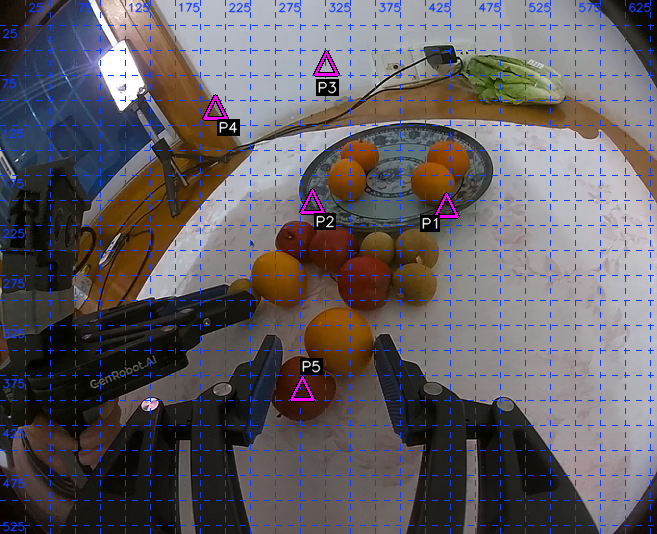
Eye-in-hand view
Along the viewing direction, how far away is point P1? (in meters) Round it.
0.17
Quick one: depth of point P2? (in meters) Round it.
0.21
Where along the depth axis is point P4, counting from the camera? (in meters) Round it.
0.39
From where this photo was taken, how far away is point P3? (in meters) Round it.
0.37
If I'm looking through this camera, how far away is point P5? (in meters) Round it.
0.11
